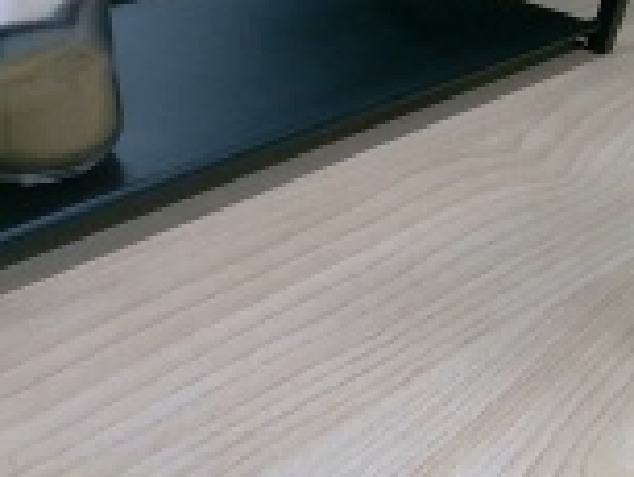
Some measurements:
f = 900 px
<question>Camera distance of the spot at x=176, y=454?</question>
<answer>around 0.256 m</answer>
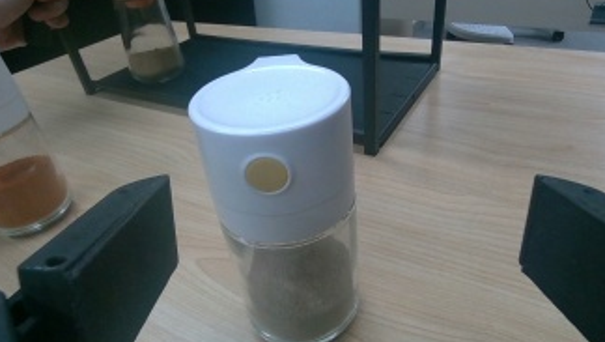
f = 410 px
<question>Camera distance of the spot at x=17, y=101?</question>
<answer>around 0.298 m</answer>
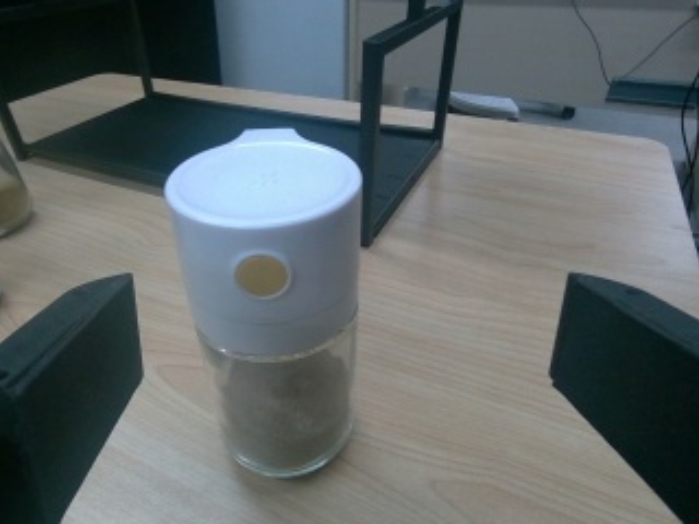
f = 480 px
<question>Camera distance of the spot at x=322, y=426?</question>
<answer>around 0.204 m</answer>
